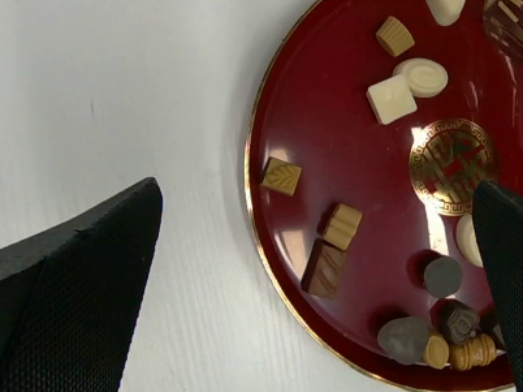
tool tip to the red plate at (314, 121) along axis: 15 cm
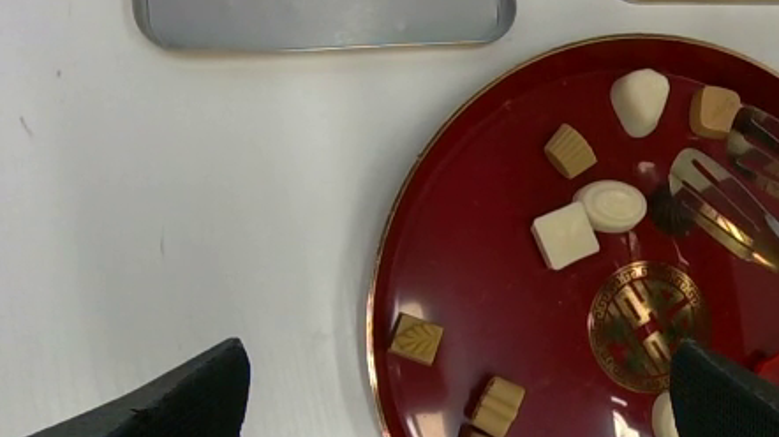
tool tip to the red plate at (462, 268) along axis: 14 cm
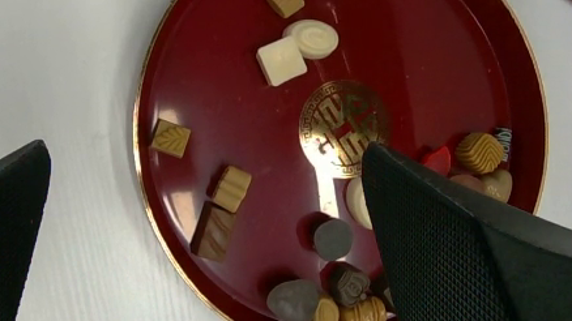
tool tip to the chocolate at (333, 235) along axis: 6 cm
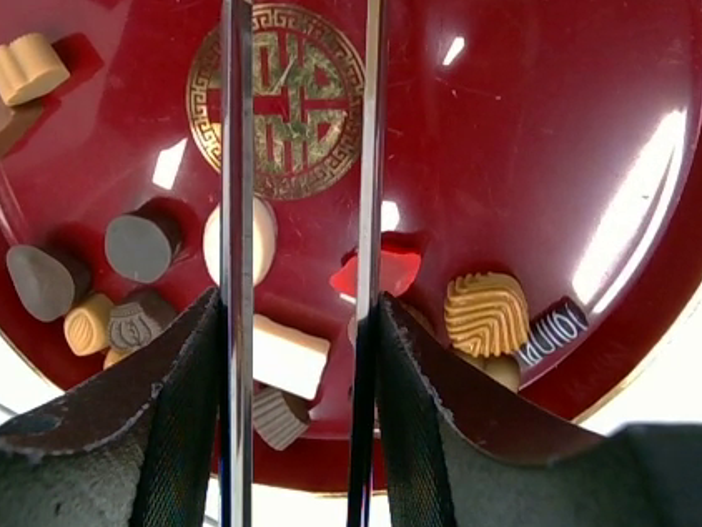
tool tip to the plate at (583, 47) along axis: 9 cm
